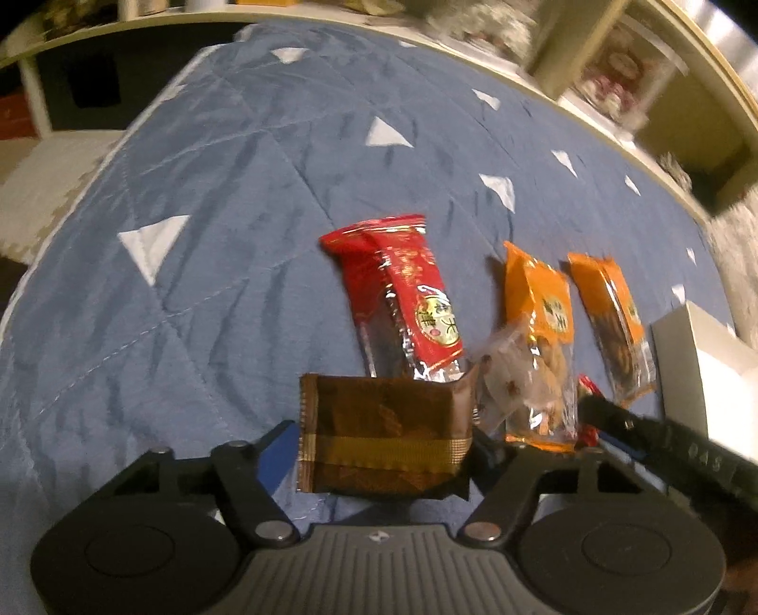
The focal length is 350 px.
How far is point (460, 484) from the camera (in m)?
0.129
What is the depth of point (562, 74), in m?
0.349
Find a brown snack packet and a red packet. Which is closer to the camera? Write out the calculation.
Brown snack packet: pixel (384, 435), depth ≈ 13.4 cm
Red packet: pixel (408, 303), depth ≈ 16.5 cm
Comparison: 13.4 < 16.5
Closer to the camera: brown snack packet
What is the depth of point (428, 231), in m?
0.217
